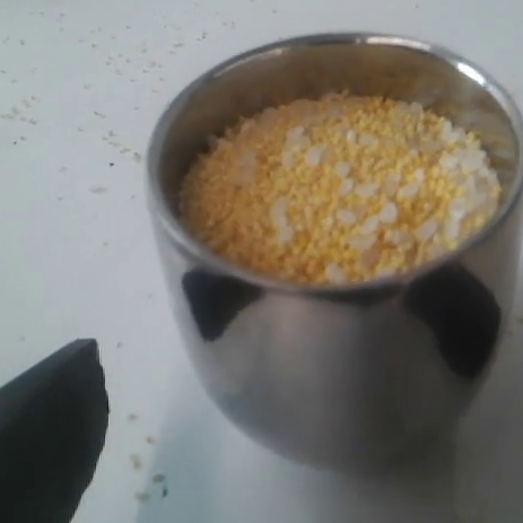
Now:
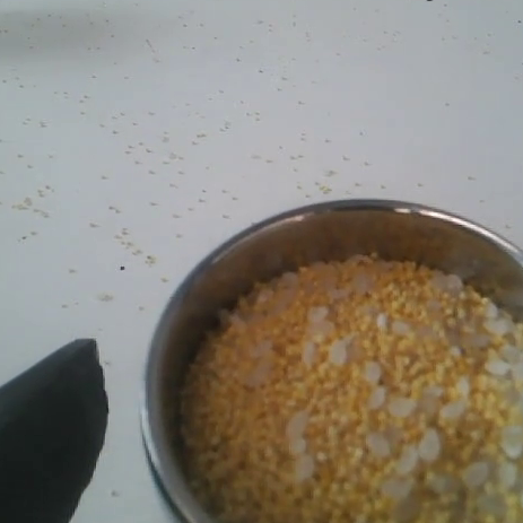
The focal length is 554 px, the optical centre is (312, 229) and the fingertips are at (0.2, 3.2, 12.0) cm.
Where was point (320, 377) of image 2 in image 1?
[297, 175]
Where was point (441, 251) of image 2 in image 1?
[405, 85]
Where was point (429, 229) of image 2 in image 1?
[395, 66]
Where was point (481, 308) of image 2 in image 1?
[438, 125]
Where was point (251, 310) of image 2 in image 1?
[236, 136]
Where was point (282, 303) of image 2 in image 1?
[264, 128]
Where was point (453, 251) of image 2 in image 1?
[416, 83]
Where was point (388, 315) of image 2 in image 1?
[356, 132]
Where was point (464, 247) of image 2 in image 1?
[425, 78]
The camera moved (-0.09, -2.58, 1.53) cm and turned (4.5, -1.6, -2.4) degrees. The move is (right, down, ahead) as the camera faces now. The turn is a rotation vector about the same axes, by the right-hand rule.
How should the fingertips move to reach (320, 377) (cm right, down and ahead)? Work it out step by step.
Match in image 1: (297, 175)
Lens distortion: small
With the camera's turn undone = (297, 175) rotated by (-4.5, 1.6, 2.4) degrees = (314, 218)
Parallax in y = 218 - 377 = -159 px
Pixels from centre = 218 - 229 = -11 px
Depth = (focal length * move down - pixels from centre * move ahead) / parallax = (554 * (-2.58) - (-11) * 1.53) / (-159) = (-1429.32 - (-16.83)) / (-159) = -1412.49 / (-159) = 8.9 cm
Right of the camera = (x - centre x) * depth / focal length = (320 - 312) * 8.9 / 554 = 0.1 cm
Down from the camera = (y - centre y) * depth / focal length = (377 - 229) * 8.9 / 554 = 2.4 cm
Offset = (right, down, depth) - fingertips = (0.1, 2.4, 8.9) - (0.2, 3.2, 12.0) = (-0.1, -0.8, -3.1) cm
Between the fingers? no
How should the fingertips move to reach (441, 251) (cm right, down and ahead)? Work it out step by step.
Match in image 1: (405, 85)
Lens distortion: small
With the camera's turn undone = (405, 85) rotated by (-4.5, 1.6, 2.4) degrees = (424, 134)
Parallax in y = 134 - 251 = -117 px
Pixels from centre = 134 - 229 = -95 px
Depth = (focal length * move down - pixels from centre * move ahead) / parallax = (554 * (-2.58) - (-95) * 1.53) / (-117) = (-1429.32 - (-145.35)) / (-117) = -1283.97 / (-117) = 11.0 cm
Right of the camera = (x - centre x) * depth / focal length = (441 - 312) * 11.0 / 554 = 2.6 cm
Down from the camera = (y - centre y) * depth / focal length = (251 - 229) * 11.0 / 554 = 0.4 cm
Offset = (right, down, depth) - fingertips = (2.6, 0.4, 11.0) - (0.2, 3.2, 12.0) = (2.4, -2.8, -1.0) cm
Between the fingers? no
